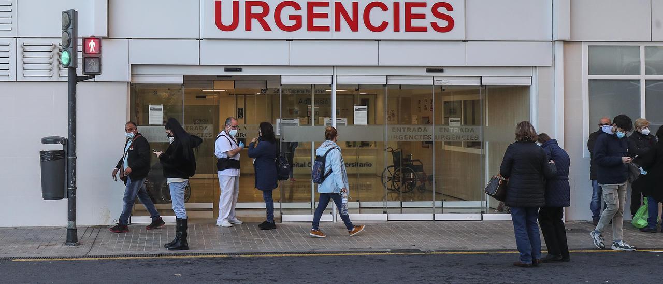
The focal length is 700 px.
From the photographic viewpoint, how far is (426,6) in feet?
39.2

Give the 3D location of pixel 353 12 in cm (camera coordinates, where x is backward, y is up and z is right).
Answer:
(-1185, 221, 38)

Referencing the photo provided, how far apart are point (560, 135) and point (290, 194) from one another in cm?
487

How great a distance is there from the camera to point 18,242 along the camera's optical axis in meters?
10.0

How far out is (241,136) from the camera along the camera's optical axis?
1301cm

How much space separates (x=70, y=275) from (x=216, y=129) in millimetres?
5766

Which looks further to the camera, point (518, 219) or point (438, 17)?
point (438, 17)

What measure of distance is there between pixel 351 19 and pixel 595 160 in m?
4.67

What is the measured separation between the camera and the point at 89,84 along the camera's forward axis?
1148 cm

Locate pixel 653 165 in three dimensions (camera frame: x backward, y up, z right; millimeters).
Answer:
(-10898, -369, 5045)

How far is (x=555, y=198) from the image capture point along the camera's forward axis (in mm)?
8203

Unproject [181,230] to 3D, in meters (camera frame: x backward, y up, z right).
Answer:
(-9.30, -1.19, -2.00)

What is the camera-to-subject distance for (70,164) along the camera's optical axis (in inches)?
380

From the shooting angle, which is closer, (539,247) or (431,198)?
(539,247)

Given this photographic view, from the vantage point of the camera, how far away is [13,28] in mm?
11234

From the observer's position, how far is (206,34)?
1160 cm

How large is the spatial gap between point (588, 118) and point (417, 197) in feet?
10.9

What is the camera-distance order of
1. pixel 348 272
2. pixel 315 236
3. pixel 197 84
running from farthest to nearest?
pixel 197 84, pixel 315 236, pixel 348 272

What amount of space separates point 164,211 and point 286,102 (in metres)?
2.85

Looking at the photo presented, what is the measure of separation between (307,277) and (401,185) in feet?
16.9

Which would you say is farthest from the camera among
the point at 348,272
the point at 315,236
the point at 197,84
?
the point at 197,84

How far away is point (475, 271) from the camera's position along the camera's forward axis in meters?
8.04

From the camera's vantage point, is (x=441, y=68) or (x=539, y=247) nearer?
(x=539, y=247)
